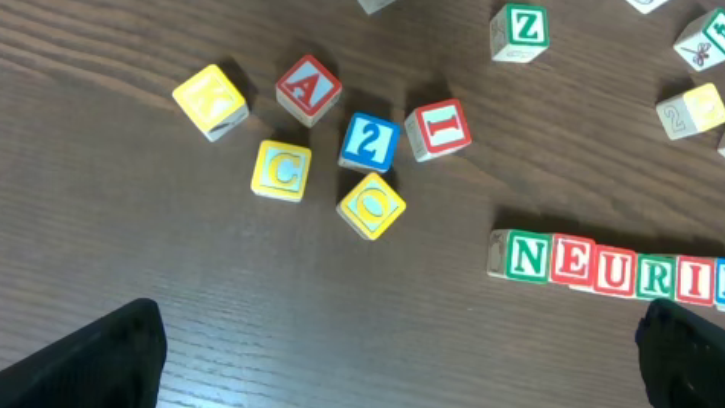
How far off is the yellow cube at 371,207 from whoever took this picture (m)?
Maybe 0.293 metres.
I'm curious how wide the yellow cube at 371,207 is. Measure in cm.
Something like 3.2 centimetres.
